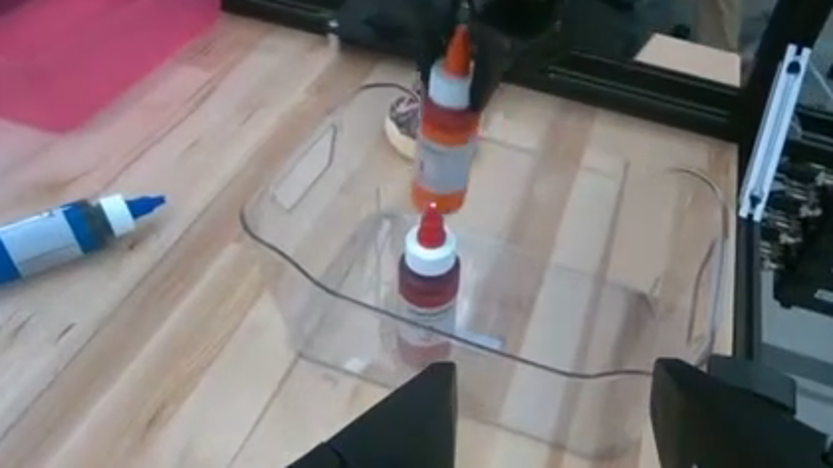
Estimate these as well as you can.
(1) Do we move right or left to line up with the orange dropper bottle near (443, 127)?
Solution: Easy: left.
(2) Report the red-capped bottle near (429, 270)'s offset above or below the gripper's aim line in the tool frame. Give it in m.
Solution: Move the gripper 0.059m down.
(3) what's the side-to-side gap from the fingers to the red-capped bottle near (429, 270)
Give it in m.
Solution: Just about 0.051m to the left.
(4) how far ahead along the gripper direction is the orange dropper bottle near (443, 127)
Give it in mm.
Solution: About 263mm, forward only.
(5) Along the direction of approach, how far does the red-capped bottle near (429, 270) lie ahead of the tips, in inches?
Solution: 9.0in along the approach axis.
